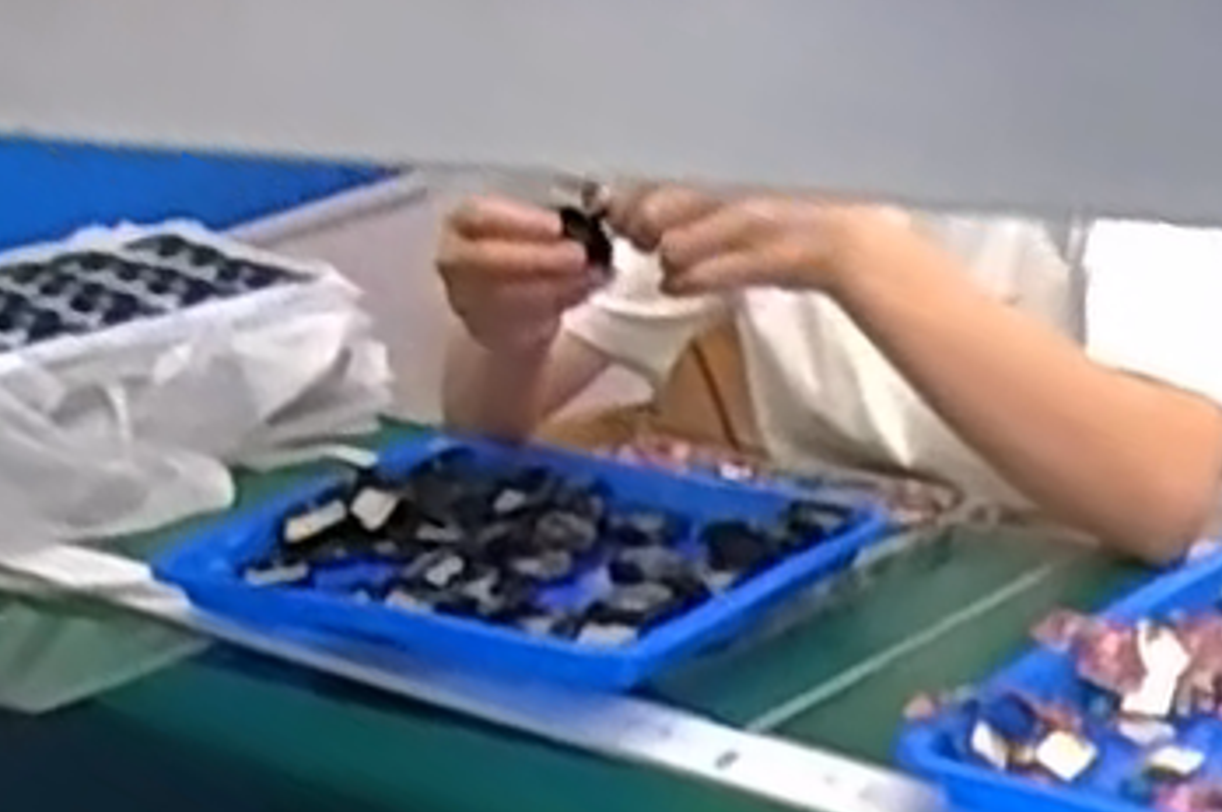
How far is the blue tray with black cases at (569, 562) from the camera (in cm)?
122.5
